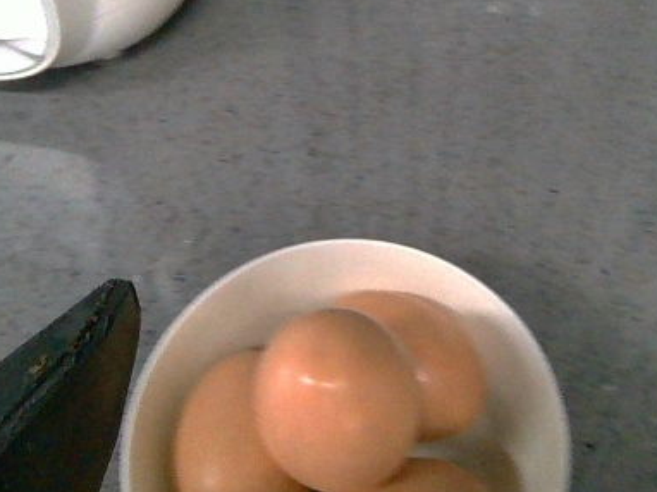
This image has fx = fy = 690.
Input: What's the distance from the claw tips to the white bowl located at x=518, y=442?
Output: 11.6 centimeters
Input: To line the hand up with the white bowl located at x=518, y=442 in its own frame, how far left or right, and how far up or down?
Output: 3.9 centimeters to the right, then 9.8 centimeters down
